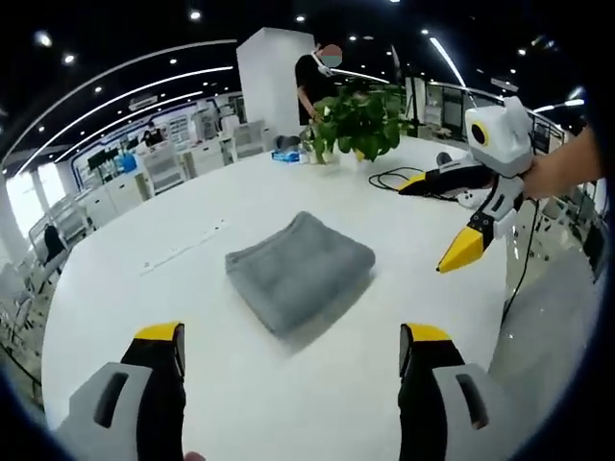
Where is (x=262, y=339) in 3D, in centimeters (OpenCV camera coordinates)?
(-5.0, 13.8, 24.1)

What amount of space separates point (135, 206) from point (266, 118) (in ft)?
8.148

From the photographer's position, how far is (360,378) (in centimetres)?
18.4

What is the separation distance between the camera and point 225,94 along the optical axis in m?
5.081

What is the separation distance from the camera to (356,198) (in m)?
0.538

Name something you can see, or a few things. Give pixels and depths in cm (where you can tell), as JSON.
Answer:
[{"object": "person", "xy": [315, 82], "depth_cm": 130.4}, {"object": "white table", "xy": [125, 288]}]

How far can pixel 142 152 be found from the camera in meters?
2.205

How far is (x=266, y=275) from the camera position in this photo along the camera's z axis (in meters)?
0.295

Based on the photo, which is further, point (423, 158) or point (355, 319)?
point (423, 158)

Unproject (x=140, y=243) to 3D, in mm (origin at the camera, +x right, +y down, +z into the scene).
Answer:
(-475, 26, 467)

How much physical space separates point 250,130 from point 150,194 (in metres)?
1.605

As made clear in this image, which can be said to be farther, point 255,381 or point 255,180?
point 255,180

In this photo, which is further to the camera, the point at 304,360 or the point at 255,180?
the point at 255,180

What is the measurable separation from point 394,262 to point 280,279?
19.8cm

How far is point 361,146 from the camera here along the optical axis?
1.943 feet

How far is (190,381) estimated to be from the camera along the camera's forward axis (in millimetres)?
183

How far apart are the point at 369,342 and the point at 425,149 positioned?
1.296m

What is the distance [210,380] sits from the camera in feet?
0.617
